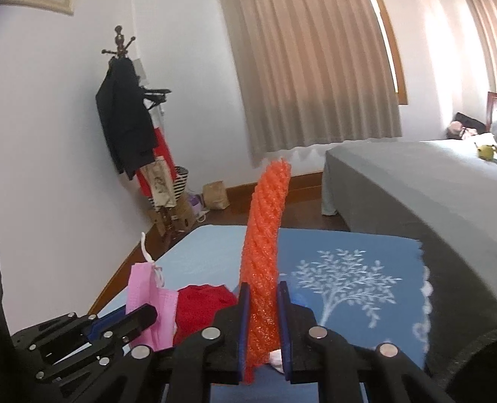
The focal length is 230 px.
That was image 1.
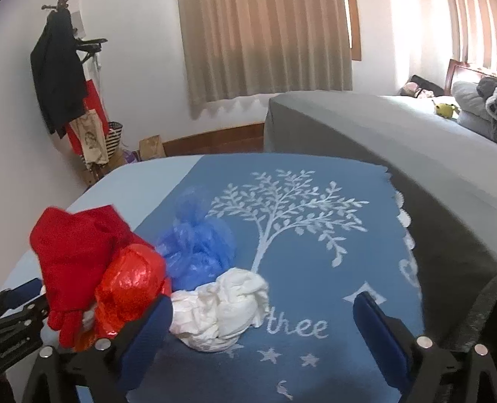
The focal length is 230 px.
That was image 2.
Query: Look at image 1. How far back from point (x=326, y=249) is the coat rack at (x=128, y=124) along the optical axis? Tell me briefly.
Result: Looks like 74.6 cm.
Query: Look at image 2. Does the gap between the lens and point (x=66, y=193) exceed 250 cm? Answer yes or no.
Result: No
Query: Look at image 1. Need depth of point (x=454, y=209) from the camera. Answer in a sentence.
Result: It's roughly 51.2 cm from the lens.
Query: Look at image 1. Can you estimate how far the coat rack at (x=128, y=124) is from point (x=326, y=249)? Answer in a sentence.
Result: That's roughly 127.5 cm.
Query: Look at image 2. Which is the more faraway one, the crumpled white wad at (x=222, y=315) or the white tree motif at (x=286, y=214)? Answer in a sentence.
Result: The white tree motif is the farther one.
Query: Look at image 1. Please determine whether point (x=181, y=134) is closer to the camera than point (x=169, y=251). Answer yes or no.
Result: No
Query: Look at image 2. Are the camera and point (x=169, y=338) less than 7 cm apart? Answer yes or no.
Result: No
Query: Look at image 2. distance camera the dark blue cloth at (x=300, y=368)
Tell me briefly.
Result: Roughly 11.6 cm from the viewpoint.
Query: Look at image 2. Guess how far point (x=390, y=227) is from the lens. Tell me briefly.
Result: Somewhere near 21.8 cm.
